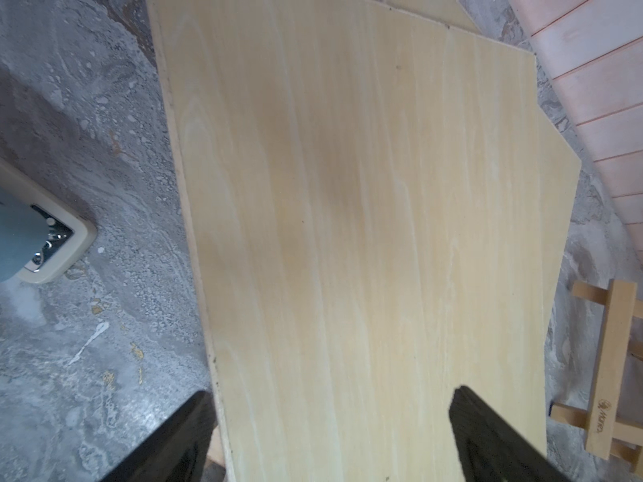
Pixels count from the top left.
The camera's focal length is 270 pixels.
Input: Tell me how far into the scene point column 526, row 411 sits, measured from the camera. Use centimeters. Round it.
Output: Close to 24cm.
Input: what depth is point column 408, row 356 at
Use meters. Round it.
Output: Somewhere near 0.17m.
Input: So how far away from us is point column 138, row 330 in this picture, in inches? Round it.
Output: 7in or so.
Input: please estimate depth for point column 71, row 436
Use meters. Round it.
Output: Looks like 0.16m.
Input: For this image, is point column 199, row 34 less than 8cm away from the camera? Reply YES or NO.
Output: NO
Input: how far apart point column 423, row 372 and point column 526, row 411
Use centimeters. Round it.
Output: Close to 15cm.
